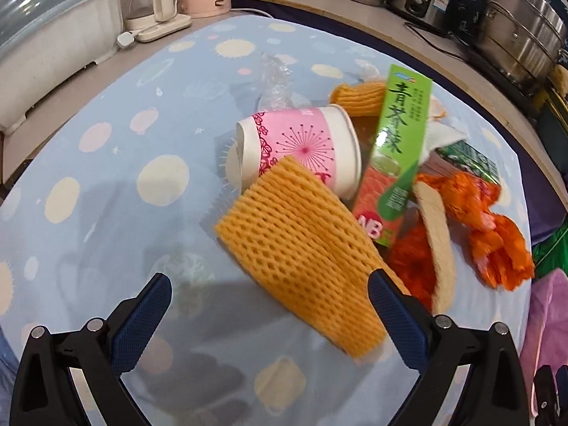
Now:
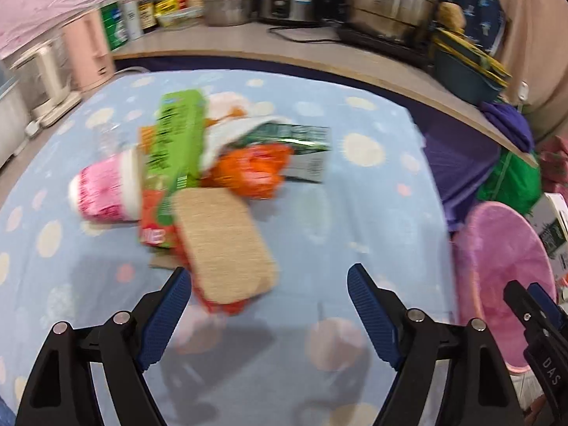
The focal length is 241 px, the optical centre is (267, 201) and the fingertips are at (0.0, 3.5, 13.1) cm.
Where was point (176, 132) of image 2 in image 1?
[411, 116]
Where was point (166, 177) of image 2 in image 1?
[397, 163]
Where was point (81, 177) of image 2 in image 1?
[257, 122]
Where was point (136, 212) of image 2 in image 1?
[344, 189]
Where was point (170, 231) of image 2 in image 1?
[390, 227]
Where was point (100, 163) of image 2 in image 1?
[287, 112]
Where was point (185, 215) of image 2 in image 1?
[430, 220]
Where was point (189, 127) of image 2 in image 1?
[425, 117]
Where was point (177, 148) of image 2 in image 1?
[413, 136]
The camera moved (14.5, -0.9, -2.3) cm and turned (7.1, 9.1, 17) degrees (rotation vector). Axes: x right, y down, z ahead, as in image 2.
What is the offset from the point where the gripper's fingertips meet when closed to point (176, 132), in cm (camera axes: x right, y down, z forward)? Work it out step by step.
Match in image 1: (411, 116)
Lens distortion: too large to triangulate
Depth by eye ≈ 19.8 cm
Right of the camera ≈ -8.1 cm
Down from the camera ≈ -6.2 cm
From the fingertips = (right, down, depth) − fingertips = (-8.1, -6.2, 19.8) − (0.0, 3.5, 13.1) = (-8.1, -9.7, 6.7) cm
Between the fingers? no
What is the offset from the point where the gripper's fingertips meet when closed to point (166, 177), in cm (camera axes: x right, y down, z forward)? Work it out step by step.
Match in image 1: (397, 163)
Lens distortion: too large to triangulate
Depth by eye ≈ 19.2 cm
Right of the camera ≈ -8.6 cm
Down from the camera ≈ -2.0 cm
From the fingertips = (right, down, depth) − fingertips = (-8.6, -2.0, 19.2) − (0.0, 3.5, 13.1) = (-8.6, -5.5, 6.1) cm
Between the fingers? no
